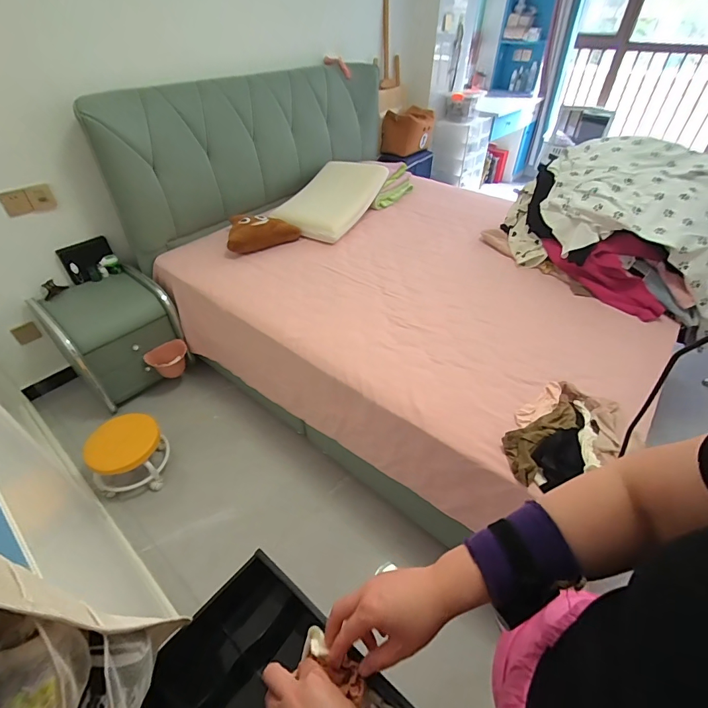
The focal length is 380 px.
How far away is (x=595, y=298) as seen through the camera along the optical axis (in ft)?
4.911

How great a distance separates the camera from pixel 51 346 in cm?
179.9

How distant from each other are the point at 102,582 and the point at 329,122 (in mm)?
2569

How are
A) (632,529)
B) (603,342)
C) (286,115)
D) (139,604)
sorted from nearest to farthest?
(632,529) < (139,604) < (603,342) < (286,115)

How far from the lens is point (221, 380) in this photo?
1.902 meters

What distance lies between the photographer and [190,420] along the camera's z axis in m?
1.766

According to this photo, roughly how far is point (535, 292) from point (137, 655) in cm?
164.3

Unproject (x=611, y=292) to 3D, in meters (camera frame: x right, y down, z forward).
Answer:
(0.971, -0.234, 1.433)

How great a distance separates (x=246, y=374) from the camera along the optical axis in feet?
5.378

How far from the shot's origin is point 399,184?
2373 millimetres

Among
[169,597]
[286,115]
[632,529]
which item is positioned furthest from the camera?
[286,115]

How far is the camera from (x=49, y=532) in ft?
3.177

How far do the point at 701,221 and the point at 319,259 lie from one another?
1.457 metres

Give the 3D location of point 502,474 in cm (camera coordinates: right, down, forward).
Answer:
(38.0, 30.8, 97.2)

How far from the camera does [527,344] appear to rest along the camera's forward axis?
1.342 m

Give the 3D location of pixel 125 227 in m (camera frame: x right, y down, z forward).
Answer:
(-1.041, -0.577, 1.729)

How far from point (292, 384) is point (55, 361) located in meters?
1.303

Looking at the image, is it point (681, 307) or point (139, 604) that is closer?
point (139, 604)

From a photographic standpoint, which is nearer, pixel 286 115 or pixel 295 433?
pixel 295 433

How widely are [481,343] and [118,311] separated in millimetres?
1557

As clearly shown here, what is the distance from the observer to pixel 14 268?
1.631 metres

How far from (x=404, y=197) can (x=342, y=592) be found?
2140mm

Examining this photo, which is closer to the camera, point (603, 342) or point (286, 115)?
point (603, 342)
